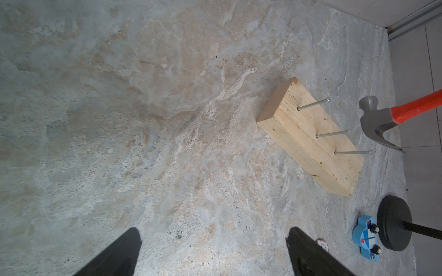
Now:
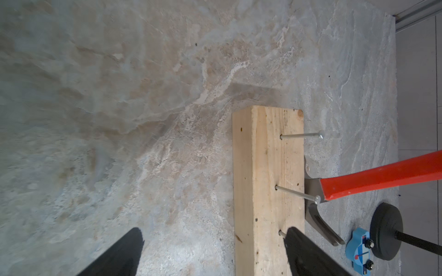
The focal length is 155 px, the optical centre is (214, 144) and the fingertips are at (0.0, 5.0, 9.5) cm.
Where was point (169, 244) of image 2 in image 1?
[197, 205]
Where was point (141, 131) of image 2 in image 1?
[178, 118]
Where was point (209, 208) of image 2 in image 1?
[227, 180]
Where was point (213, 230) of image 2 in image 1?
[231, 199]
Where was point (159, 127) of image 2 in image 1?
[190, 115]
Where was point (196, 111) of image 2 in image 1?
[217, 105]
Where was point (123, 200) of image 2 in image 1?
[165, 167]
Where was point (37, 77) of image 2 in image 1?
[116, 79]
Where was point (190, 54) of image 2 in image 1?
[212, 63]
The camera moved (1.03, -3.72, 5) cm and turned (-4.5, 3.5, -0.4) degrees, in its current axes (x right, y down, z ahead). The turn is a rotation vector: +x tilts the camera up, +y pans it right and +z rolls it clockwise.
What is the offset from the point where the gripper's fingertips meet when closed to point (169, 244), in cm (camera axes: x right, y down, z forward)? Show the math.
In image 1: (197, 205)
Lens distortion: small
With the camera's turn undone = (197, 205) rotated by (4.5, -3.5, 0.4) degrees = (188, 192)
Parallax in y = 192 − 244 = -52 px
Pixels from centre = 192 − 144 = 48 px
Depth = (focal length × move down − pixels from centre × move ahead) / parallax = (155 × (-3.72) − 48 × 5) / (-52) = (-576.6 − 240) / (-52) = -816.6 / (-52) = 15.7 cm
Right of the camera ≈ -4.6 cm
Down from the camera ≈ 9.5 cm
From the fingertips = (right, down, depth) − fingertips = (-4.6, 9.5, 15.7) − (0.0, 5.0, 9.5) = (-4.6, 4.5, 6.2) cm
Is that point where the fingertips would close? no
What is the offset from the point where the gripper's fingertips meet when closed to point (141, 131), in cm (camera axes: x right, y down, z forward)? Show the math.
In image 1: (178, 118)
Lens distortion: small
With the camera's turn undone = (178, 118) rotated by (4.5, -3.5, 0.4) degrees = (167, 104)
Parallax in y = 104 − 131 = -27 px
Pixels from centre = 104 − 144 = -40 px
Depth = (focal length × move down − pixels from centre × move ahead) / parallax = (155 × (-3.72) − (-40) × 5) / (-27) = (-576.6 − (-200)) / (-27) = -376.6 / (-27) = 13.9 cm
Right of the camera = (x − centre x) × depth / focal length = (141 − 214) × 13.9 / 155 = -6.5 cm
Down from the camera = (y − centre y) × depth / focal length = (131 − 144) × 13.9 / 155 = -1.2 cm
From the fingertips = (right, down, depth) − fingertips = (-6.5, -1.2, 13.9) − (0.0, 5.0, 9.5) = (-6.5, -6.2, 4.4) cm
Is that point where the fingertips would close? no
